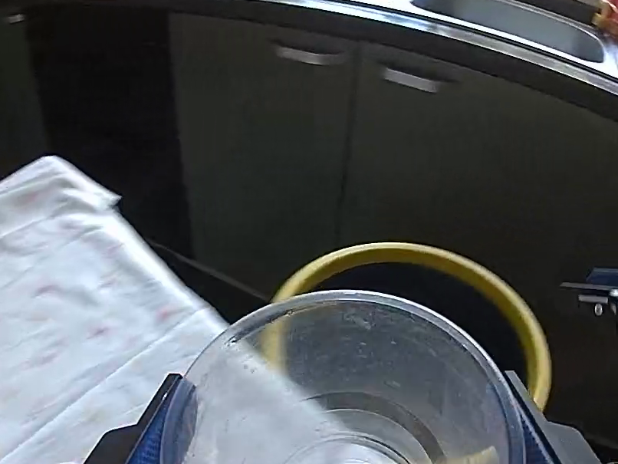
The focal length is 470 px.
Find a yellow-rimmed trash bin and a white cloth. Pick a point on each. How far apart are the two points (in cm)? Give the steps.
Yellow-rimmed trash bin: pixel (447, 282), depth ~ 44.4 cm
White cloth: pixel (25, 327), depth ~ 28.3 cm
Difference across the image ~ 33.0 cm
Depth difference = 44.4 - 28.3 = 16.1 cm
Straight-line distance = sqrt(difference across the image**2 + depth difference**2) = sqrt(33.0**2 + 16.1**2) = 36.7 cm
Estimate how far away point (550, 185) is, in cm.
64.1
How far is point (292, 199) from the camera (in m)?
0.91
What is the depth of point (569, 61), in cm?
57.1
